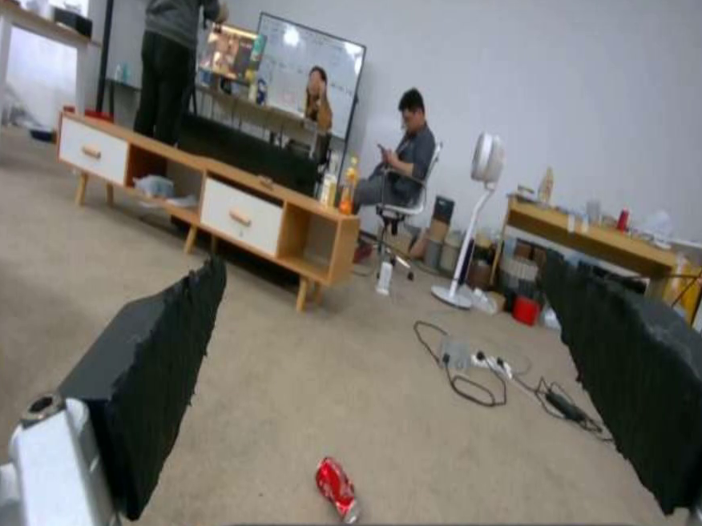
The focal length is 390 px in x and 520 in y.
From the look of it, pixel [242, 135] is 218 centimeters from the camera.
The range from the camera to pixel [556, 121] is 409 centimeters.
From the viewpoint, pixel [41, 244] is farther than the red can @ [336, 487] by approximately 76 centimeters.
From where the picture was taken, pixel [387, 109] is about 466 centimeters away.
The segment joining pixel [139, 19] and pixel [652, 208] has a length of 538 centimeters.
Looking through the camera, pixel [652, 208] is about 385 centimeters away.
